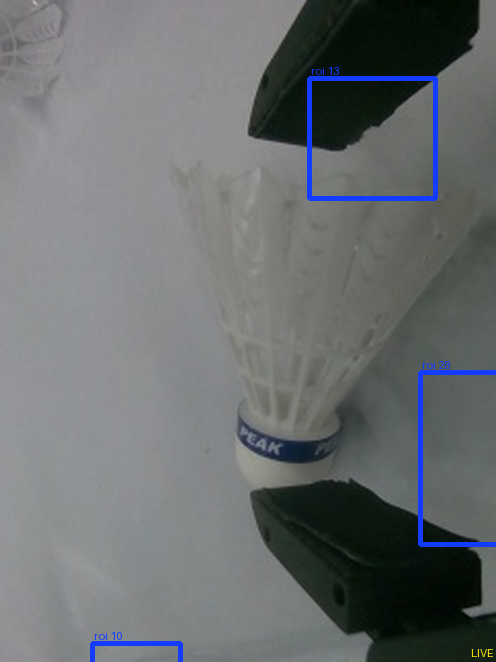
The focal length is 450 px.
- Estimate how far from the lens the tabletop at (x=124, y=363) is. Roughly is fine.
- Around 0.17 m.
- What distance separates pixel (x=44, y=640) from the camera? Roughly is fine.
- Around 0.18 m.
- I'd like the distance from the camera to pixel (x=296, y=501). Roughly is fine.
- Around 0.08 m.
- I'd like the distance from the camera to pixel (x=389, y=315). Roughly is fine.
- Around 0.09 m.
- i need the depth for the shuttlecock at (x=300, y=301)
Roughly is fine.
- Around 0.08 m.
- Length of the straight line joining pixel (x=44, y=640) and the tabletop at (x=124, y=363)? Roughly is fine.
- Around 0.13 m.
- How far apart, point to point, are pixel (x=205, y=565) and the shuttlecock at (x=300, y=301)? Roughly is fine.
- Around 0.11 m.
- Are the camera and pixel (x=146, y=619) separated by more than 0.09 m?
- Yep.
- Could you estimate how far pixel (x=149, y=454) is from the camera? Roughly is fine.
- Around 0.16 m.
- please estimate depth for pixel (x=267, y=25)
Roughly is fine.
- Around 0.15 m.
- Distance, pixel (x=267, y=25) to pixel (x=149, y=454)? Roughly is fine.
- Around 0.15 m.
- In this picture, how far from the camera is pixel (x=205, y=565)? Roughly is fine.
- Around 0.14 m.
